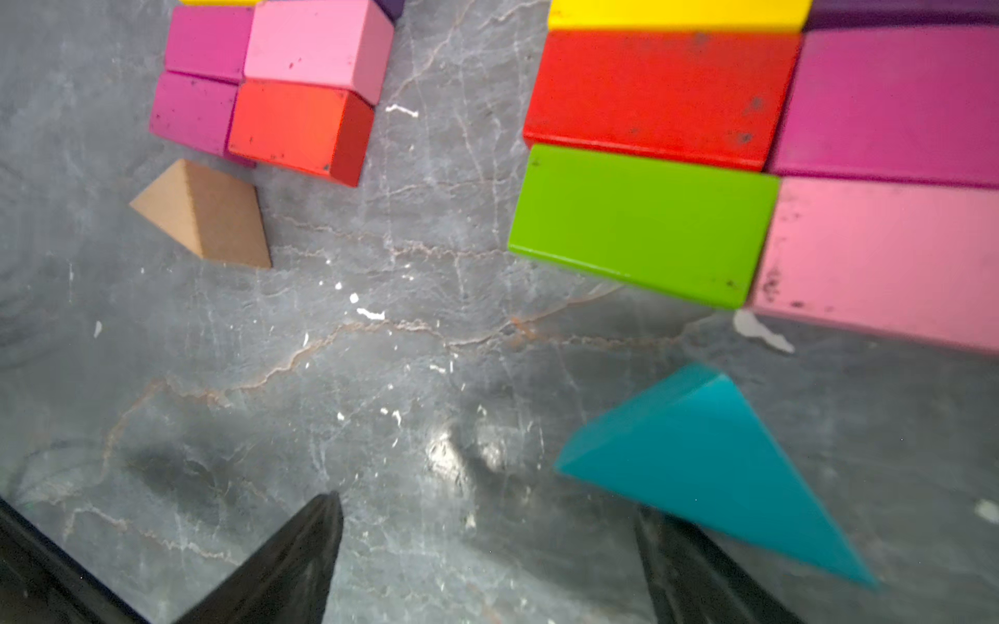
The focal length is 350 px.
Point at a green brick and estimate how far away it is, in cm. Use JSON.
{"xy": [642, 226], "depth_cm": 8.9}
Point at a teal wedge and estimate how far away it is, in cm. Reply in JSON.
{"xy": [702, 470], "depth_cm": 7.0}
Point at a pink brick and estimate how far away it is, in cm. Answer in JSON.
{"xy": [887, 259], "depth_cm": 7.2}
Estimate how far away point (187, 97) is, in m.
0.159
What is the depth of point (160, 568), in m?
0.183
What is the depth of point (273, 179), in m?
0.158
